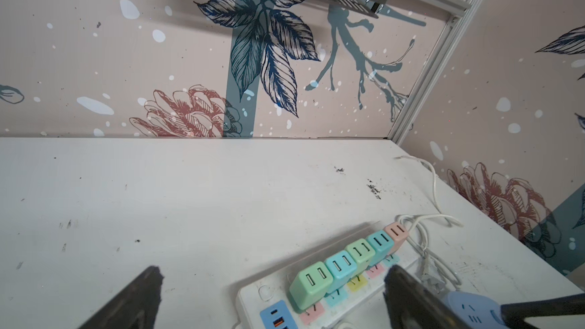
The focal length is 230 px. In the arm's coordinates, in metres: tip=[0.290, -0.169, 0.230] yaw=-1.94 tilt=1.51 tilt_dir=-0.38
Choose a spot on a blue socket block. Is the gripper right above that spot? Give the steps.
Blue socket block: pixel (473, 313)
Spot straight below the gripper: below the picture
Gap right in the picture ≈ 0.335 m
Gap up in the picture ≈ 0.106 m
Picture right, in the arm's axes = (cos(yaw), sin(yaw)) = (cos(-1.94), sin(-1.94)) = (-0.361, -0.933)
Picture up, in the arm's axes = (-sin(yaw), cos(yaw)) = (0.933, -0.361)
Move = gap right · picture right + gap up · picture up = 0.335 · (-0.361, -0.933) + 0.106 · (0.933, -0.361) = (-0.022, -0.351) m
Target = tip + move = (0.290, -0.169) + (-0.022, -0.351) = (0.268, -0.520) m
Length of the move = √((-0.022)² + (-0.351)²) = 0.352 m
Lined up (within 0.02 m)? 0.352 ≥ 0.02, so no
